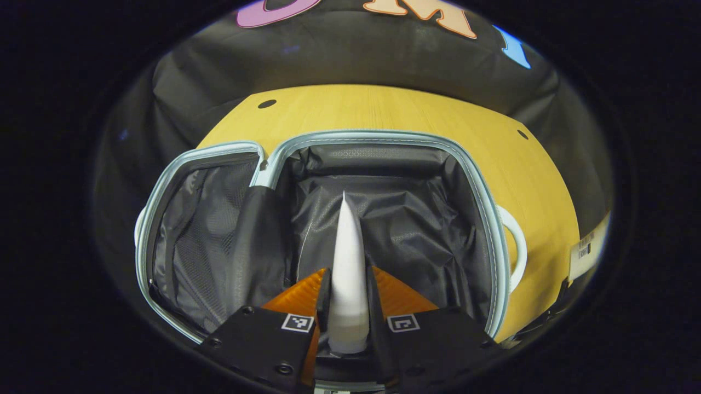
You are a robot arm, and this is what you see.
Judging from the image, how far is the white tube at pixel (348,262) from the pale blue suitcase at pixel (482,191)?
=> approx. 150 millimetres
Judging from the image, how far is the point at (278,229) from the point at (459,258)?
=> approx. 195 millimetres
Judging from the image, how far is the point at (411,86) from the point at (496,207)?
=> approx. 507 millimetres
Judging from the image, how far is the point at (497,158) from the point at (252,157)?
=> approx. 461 millimetres
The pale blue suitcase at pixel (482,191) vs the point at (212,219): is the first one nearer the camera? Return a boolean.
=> true
